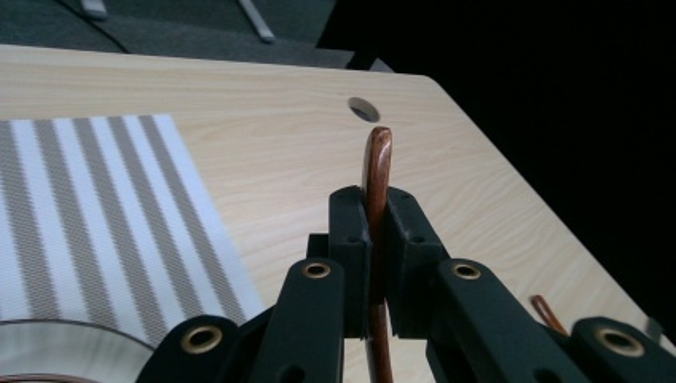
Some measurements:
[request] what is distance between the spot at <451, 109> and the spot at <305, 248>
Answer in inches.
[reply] 17.1 inches
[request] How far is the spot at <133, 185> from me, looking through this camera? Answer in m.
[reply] 0.251 meters
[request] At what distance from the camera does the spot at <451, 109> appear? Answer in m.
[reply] 0.606 meters
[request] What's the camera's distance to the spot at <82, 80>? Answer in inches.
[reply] 11.3 inches
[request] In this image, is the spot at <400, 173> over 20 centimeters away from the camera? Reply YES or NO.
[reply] YES
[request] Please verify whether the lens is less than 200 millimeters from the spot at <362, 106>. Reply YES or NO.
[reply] NO
